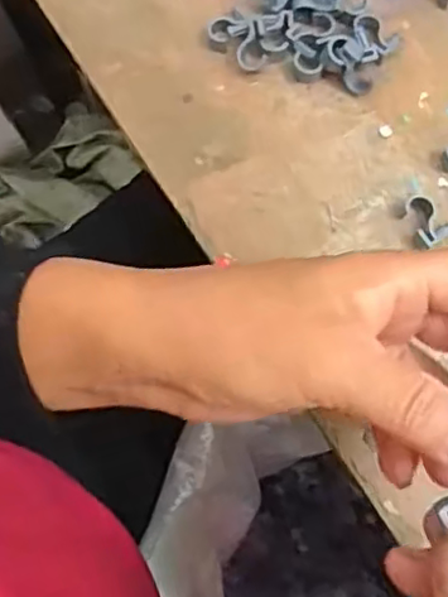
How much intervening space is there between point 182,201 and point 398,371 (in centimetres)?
16.0

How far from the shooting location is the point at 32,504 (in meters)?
0.36

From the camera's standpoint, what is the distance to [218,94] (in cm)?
35.8

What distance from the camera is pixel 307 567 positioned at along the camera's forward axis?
0.81m

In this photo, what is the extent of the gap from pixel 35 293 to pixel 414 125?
20.8 centimetres

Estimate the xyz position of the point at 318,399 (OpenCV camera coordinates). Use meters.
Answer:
(0.028, 0.030, 0.214)

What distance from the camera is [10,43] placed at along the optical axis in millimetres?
1025

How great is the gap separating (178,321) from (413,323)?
0.08 metres

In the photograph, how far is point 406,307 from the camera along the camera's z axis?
234 millimetres

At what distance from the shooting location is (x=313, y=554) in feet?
2.62

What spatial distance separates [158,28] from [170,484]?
11.02 inches

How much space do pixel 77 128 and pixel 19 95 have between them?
20.0cm

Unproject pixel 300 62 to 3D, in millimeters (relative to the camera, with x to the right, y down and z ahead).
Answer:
(39, -118, 354)

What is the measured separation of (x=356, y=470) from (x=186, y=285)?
0.12m

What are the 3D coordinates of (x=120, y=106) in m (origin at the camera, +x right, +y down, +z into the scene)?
(-0.051, -0.096, 0.359)

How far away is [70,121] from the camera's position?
1.01 meters

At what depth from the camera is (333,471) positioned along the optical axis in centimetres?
80.3

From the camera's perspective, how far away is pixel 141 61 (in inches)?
14.35
